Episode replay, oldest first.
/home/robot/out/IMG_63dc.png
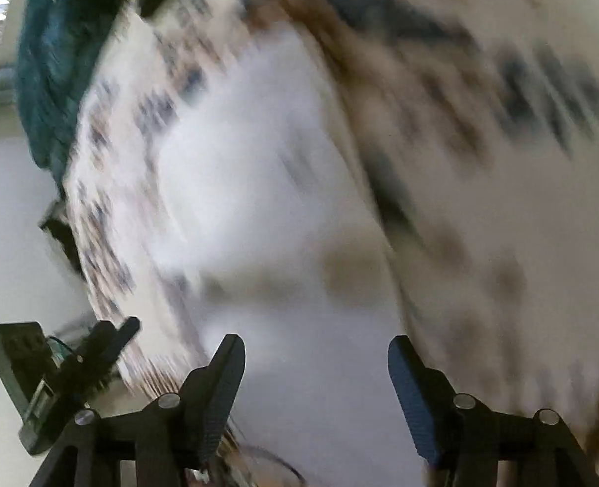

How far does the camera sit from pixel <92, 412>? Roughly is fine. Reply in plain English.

The range from the camera to pixel <92, 412> is 6 cm.

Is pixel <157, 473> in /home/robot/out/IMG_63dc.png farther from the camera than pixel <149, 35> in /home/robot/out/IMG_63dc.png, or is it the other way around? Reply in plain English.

Between pixel <157, 473> in /home/robot/out/IMG_63dc.png and pixel <149, 35> in /home/robot/out/IMG_63dc.png, the more distant from the lens is pixel <149, 35> in /home/robot/out/IMG_63dc.png.

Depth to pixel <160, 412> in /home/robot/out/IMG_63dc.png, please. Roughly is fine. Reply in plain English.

The image puts pixel <160, 412> in /home/robot/out/IMG_63dc.png at a depth of 7 cm.

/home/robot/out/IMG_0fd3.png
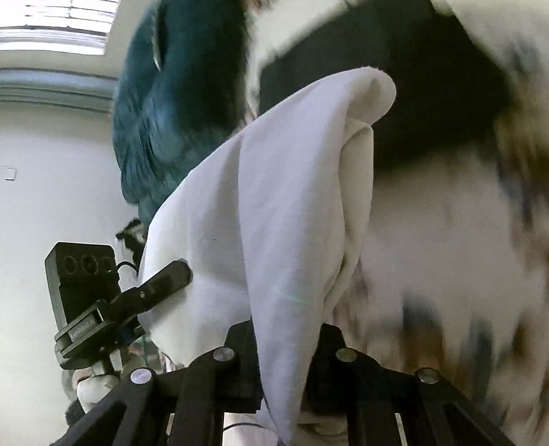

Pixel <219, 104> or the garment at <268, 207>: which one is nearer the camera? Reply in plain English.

Of pixel <219, 104> and the garment at <268, 207>, nearest the camera position is the garment at <268, 207>.

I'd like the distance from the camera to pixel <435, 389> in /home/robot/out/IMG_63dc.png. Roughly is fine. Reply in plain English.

The distance between the camera and pixel <435, 389> in /home/robot/out/IMG_63dc.png comes out to 8 cm.

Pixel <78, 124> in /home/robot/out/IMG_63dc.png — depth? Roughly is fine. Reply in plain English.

Pixel <78, 124> in /home/robot/out/IMG_63dc.png appears at a camera distance of 71 cm.

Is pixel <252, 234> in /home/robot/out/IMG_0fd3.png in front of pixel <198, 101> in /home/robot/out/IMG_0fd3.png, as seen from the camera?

yes

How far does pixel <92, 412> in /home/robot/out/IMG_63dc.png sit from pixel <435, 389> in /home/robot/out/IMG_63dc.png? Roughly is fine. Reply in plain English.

A straight line from pixel <435, 389> in /home/robot/out/IMG_63dc.png to pixel <92, 412> in /home/robot/out/IMG_63dc.png would be 10 cm long.

